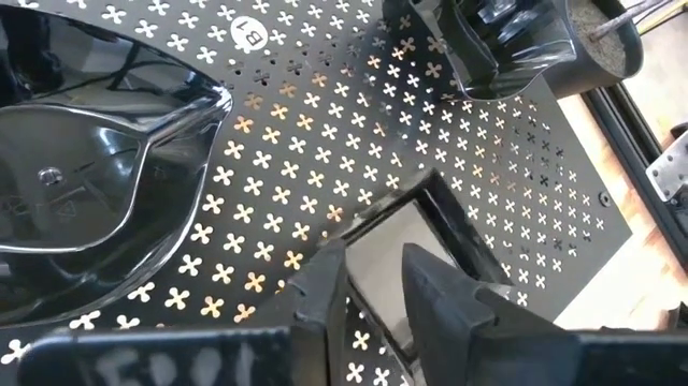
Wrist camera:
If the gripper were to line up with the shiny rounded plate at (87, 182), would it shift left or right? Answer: Left
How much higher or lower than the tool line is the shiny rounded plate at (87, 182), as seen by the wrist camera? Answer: Up 1.0 inches
